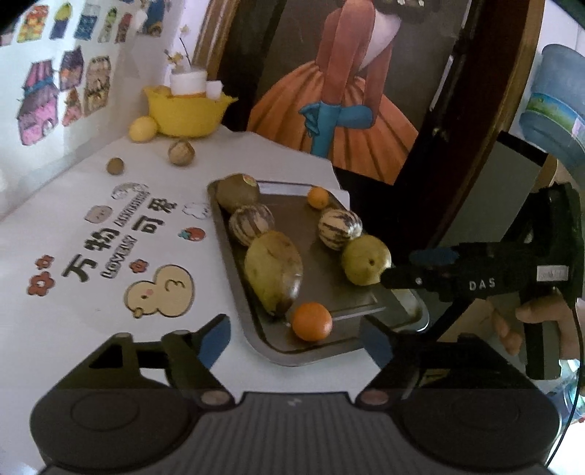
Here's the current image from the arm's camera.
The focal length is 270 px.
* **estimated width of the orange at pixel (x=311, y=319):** 0.033 meters
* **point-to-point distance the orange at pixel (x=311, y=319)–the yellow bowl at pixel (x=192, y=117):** 0.472 meters
